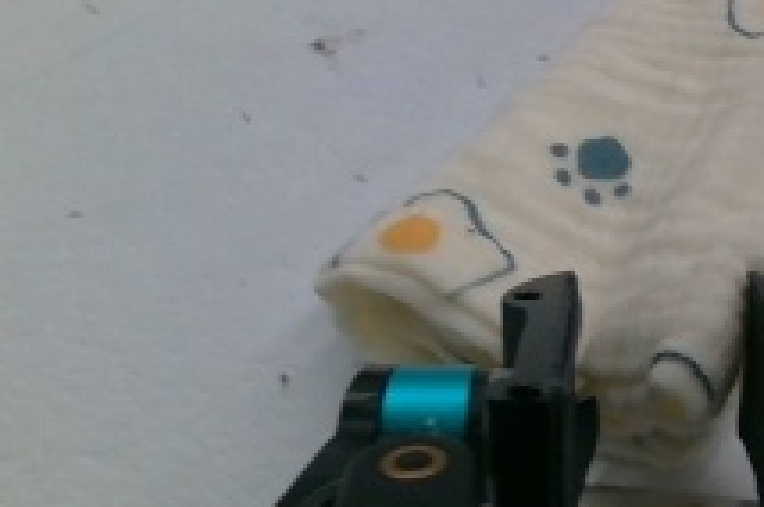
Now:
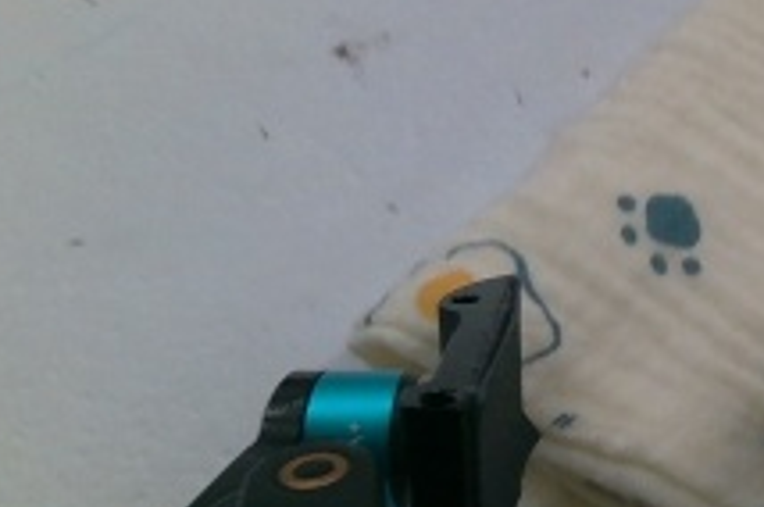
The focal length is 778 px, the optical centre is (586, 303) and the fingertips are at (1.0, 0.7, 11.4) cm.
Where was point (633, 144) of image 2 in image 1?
[565, 100]
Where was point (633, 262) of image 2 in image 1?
[569, 198]
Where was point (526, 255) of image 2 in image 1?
[474, 199]
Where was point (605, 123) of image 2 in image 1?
[540, 86]
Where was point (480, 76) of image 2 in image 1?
[444, 63]
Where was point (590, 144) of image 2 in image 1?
[528, 104]
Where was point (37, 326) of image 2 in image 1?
[38, 285]
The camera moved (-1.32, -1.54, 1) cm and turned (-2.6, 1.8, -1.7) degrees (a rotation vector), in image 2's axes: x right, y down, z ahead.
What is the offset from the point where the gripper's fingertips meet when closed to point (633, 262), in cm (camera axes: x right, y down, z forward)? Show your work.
Match in image 1: (569, 198)
Lens distortion: small
Without the rotation = (569, 198) rotated by (2.6, -1.8, 1.7) degrees = (548, 161)
Parallax in y = 161 - 262 = -101 px
Pixels from centre = 161 - 303 = -142 px
Depth = (focal length * move down - pixels from centre * move ahead) / parallax = (778 * (-1.54) - (-142) * 1) / (-101) = (-1198.12 - (-142)) / (-101) = -1056.12 / (-101) = 10.5 cm
Right of the camera = (x - centre x) * depth / focal length = (633 - 586) * 10.5 / 778 = 0.6 cm
Down from the camera = (y - centre y) * depth / focal length = (262 - 303) * 10.5 / 778 = -0.6 cm
From the fingertips = (right, down, depth) - fingertips = (0.6, -0.6, 10.5) - (1.0, 0.7, 11.4) = (-0.4, -1.3, -0.9) cm
Between the fingers? maybe
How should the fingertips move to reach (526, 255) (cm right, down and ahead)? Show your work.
Match in image 1: (474, 199)
Lens distortion: small
Without the rotation = (474, 199) rotated by (2.6, -1.8, 1.7) degrees = (452, 159)
Parallax in y = 159 - 255 = -96 px
Pixels from centre = 159 - 303 = -144 px
Depth = (focal length * move down - pixels from centre * move ahead) / parallax = (778 * (-1.54) - (-144) * 1) / (-96) = (-1198.12 - (-144)) / (-96) = -1054.12 / (-96) = 11.0 cm
Right of the camera = (x - centre x) * depth / focal length = (526 - 586) * 11.0 / 778 = -0.8 cm
Down from the camera = (y - centre y) * depth / focal length = (255 - 303) * 11.0 / 778 = -0.7 cm
From the fingertips = (right, down, depth) - fingertips = (-0.8, -0.7, 11.0) - (1.0, 0.7, 11.4) = (-1.8, -1.4, -0.4) cm
Between the fingers? maybe
